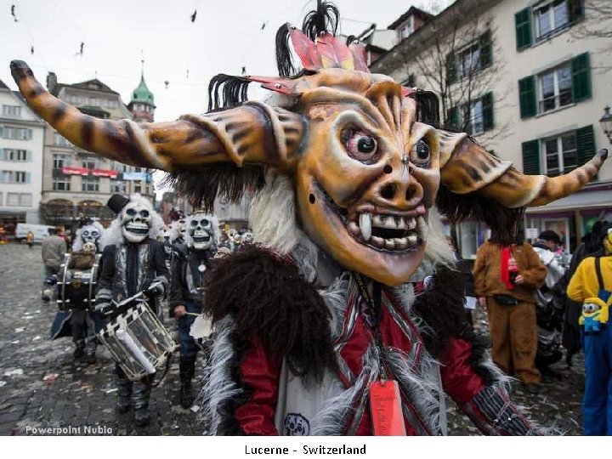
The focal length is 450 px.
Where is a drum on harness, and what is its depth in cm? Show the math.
Location: (138, 342)
Opposite edges: (119, 314), (156, 369)
Apparent span = √((156 − 119)² + (369 − 314)²) = 66 px
True span ≈ 33.7 cm
Depth = focal length × true span / apparent span = 450 × 33.7 / 66 = 229.8 cm
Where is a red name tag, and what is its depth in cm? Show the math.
Location: (386, 408)
Opposite edges: (380, 381), (391, 434)
Apparent span = √((391 − 380)² + (434 − 381)²) = 54 px
True span ≈ 13.3 cm
Depth = focal length × true span / apparent span = 450 × 13.3 / 54 = 110.8 cm
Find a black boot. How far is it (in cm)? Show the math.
Location: (186, 380)
Opposite edges: (186, 407), (187, 357)
Apparent span = √((187 − 186)² + (407 − 357)²) = 50 px
True span ≈ 30.3 cm
Depth = focal length × true span / apparent span = 450 × 30.3 / 50 = 272.7 cm
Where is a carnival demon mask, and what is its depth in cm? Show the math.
Location: (325, 153)
Opposite edges: (24, 93), (580, 187)
Apparent span = √((580 − 24)² + (187 − 93)²) = 564 px
True span ≈ 142.1 cm
Depth = focal length × true span / apparent span = 450 × 142.1 / 564 = 113.4 cm
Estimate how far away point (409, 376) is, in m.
1.152
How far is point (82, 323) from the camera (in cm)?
349.0
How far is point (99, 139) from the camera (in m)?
0.985
